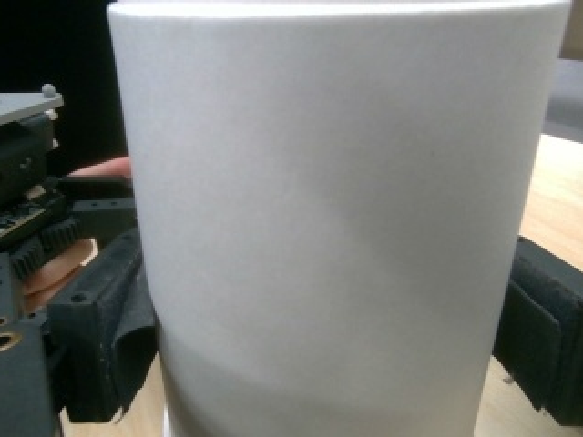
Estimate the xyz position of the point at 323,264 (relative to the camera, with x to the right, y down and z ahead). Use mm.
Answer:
(4, 6, 50)

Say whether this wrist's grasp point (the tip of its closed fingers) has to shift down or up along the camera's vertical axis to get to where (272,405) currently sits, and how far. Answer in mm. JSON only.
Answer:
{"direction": "down", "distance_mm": 23}

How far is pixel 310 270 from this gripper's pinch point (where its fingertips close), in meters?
0.062

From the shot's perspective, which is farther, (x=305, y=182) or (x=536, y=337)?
(x=536, y=337)

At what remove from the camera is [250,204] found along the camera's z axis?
1.91 inches

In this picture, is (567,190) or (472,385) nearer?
(472,385)

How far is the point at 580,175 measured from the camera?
0.403 meters

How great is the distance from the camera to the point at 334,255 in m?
0.050

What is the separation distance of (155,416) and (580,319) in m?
0.260

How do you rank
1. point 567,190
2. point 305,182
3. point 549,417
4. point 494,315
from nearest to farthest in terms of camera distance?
1. point 305,182
2. point 494,315
3. point 549,417
4. point 567,190

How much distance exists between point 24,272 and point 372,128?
0.649ft

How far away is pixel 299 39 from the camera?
0.039 metres

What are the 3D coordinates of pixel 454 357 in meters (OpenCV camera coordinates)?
(0.026, 0.022, 0.063)

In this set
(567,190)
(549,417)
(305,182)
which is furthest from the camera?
(567,190)

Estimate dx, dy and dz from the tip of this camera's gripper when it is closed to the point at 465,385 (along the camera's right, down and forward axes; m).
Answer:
(0.025, 0.022, -0.044)

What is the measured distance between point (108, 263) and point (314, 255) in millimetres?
47

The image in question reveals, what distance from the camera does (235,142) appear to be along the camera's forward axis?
0.046 m

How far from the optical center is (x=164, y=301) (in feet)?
0.211

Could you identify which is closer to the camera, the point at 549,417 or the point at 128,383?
the point at 128,383

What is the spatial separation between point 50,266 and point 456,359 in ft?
0.696

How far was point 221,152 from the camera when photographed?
0.153 feet

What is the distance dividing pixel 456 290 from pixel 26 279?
0.218 meters

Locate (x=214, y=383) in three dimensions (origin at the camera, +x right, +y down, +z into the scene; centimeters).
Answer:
(-1.3, 2.7, 6.4)

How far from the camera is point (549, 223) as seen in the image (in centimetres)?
35.2

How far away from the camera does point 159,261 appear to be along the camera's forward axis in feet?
0.202

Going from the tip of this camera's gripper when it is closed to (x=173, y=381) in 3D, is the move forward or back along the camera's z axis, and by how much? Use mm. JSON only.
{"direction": "back", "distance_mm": 41}

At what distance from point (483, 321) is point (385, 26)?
49mm
